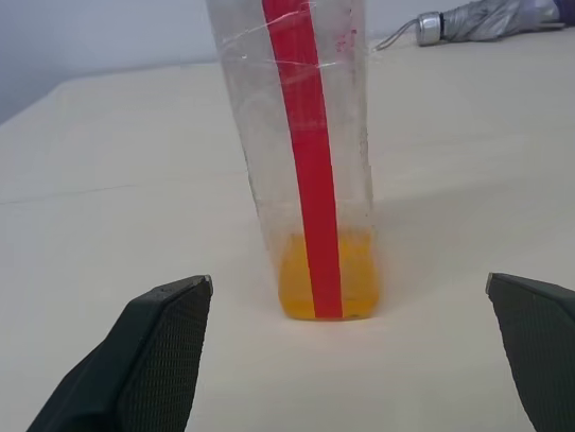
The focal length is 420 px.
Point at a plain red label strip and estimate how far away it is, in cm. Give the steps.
Location: (308, 176)
Endpoints: (293, 158), (330, 152)
Span in the image = √((330 - 293)² + (158 - 152)²) = 37 px
True span ≈ 1.2 cm
Depth = focal length × true span / span in the image = 420 × 1.2 / 37 = 13.6 cm
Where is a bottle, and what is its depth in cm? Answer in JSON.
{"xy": [308, 155], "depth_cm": 13.9}
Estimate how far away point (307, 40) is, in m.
0.12
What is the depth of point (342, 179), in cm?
14.5
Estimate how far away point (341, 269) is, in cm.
16.2
